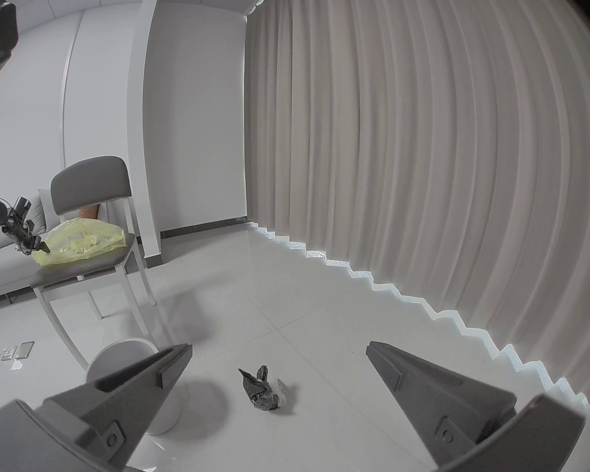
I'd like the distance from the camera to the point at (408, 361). The camera is 64 mm from the point at (408, 361).
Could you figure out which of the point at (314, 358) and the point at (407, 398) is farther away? That would be the point at (314, 358).
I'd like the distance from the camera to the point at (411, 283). I'd say 942 mm.
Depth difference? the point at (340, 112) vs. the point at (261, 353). Roughly 464 mm farther from the camera.
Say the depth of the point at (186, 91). The depth is 1613 mm.
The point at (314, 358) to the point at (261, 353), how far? I get 208 mm.
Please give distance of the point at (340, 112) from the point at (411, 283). Approximately 1114 mm.
